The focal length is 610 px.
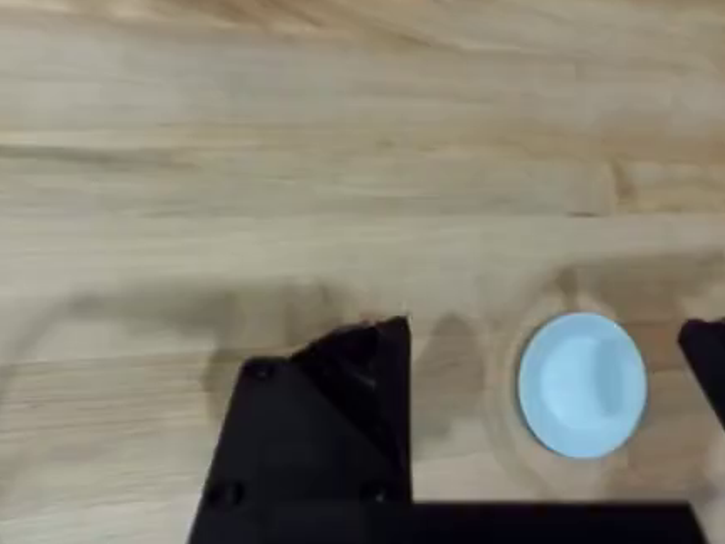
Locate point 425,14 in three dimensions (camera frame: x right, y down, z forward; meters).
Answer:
(0.051, -0.204, 0.488)

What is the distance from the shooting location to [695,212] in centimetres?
52.6

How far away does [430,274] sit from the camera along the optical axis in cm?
46.0

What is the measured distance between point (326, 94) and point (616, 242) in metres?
0.267

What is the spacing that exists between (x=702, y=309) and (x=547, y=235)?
0.162 m

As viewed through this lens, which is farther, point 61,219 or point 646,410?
point 646,410

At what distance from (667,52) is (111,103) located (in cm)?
46.7

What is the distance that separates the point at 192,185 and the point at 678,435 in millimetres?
435

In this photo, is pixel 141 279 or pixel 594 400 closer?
pixel 141 279

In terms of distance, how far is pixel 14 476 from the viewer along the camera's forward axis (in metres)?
0.381

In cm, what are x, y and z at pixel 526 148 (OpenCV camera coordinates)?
(13.4, -10.1, 49.4)

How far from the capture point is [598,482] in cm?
47.2

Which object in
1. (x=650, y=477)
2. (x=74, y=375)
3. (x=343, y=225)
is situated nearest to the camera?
(x=74, y=375)

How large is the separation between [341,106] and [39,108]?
0.652ft

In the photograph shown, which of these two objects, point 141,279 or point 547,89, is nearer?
point 141,279

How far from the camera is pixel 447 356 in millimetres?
454

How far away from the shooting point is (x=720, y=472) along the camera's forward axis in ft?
1.640

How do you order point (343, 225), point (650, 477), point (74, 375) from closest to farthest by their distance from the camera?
point (74, 375), point (343, 225), point (650, 477)

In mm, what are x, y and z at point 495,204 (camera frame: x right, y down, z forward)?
(106, -54, 480)

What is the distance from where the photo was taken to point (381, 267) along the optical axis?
45.2cm

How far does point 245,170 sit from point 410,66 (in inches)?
6.06

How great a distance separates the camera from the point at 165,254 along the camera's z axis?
418 mm

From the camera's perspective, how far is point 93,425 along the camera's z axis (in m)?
0.394
